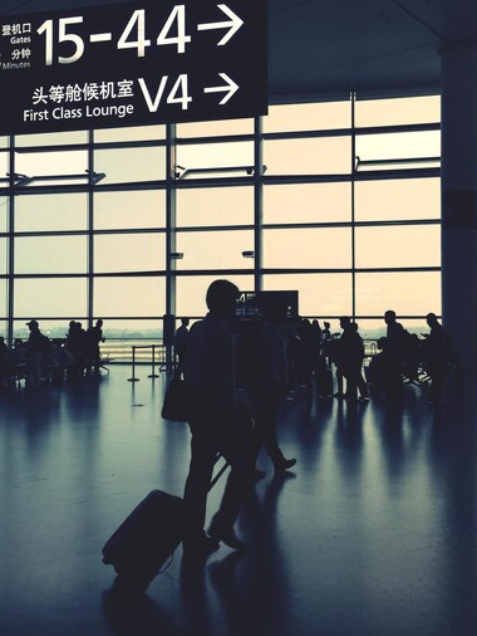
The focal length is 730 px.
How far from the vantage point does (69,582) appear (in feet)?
12.4

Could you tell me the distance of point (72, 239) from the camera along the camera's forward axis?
21.1 m

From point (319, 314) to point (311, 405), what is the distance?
25.1ft

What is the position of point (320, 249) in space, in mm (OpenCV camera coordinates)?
(2256, -1877, 19803)

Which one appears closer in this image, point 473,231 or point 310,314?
point 473,231

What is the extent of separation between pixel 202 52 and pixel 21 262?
1719cm

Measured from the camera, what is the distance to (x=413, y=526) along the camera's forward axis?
15.6 feet

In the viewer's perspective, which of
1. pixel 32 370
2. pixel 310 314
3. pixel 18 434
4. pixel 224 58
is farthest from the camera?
pixel 310 314

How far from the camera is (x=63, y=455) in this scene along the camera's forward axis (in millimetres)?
7421

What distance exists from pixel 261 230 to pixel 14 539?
1647 centimetres

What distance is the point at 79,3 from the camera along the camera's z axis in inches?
600

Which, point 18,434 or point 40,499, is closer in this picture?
point 40,499

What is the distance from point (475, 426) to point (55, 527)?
6.17 metres

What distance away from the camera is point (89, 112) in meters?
5.67

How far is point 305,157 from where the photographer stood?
20.2m

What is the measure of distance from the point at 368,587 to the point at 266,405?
293 centimetres

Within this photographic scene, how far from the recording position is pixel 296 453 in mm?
7613

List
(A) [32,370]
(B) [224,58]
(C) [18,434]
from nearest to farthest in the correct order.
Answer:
1. (B) [224,58]
2. (C) [18,434]
3. (A) [32,370]

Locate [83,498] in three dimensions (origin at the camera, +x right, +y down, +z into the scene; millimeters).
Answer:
(-1181, 1374, 5597)

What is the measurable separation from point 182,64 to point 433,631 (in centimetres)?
416

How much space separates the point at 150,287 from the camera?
21.0 metres

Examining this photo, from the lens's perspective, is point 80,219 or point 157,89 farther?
point 80,219

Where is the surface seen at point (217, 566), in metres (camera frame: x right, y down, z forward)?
(-0.11, 1.38, 4.05)
